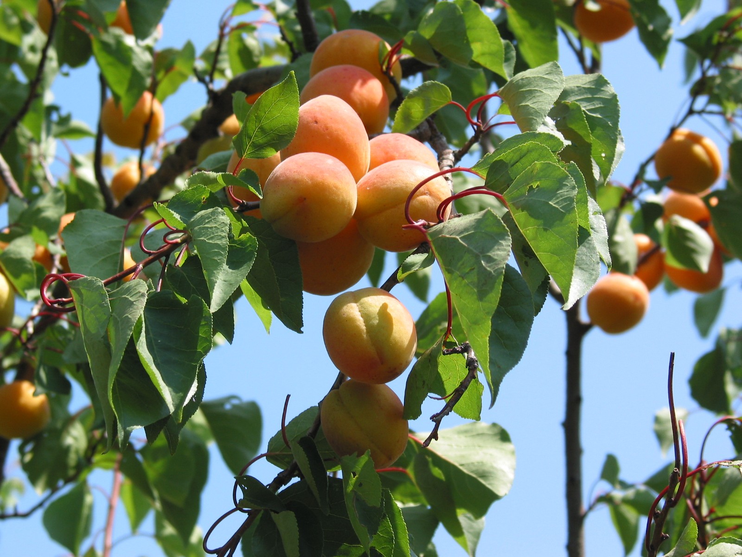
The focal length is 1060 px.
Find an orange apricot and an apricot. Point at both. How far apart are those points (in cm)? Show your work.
Orange apricot: pixel (369, 335), depth ≈ 50.8 cm
Apricot: pixel (393, 201), depth ≈ 52.4 cm
Offset across the image ≈ 6.6 cm
Depth offset = 52.4 - 50.8 = 1.6 cm
Total distance = sqrt(offset across the image^2 + depth offset^2) = sqrt(6.6^2 + 1.6^2) = 6.8 cm
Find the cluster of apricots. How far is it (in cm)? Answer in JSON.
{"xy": [348, 229], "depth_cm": 56.0}
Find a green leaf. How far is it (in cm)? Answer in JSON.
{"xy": [474, 275], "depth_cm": 46.9}
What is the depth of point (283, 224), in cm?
52.7
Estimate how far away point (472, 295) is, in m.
0.466
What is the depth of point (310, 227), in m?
0.520
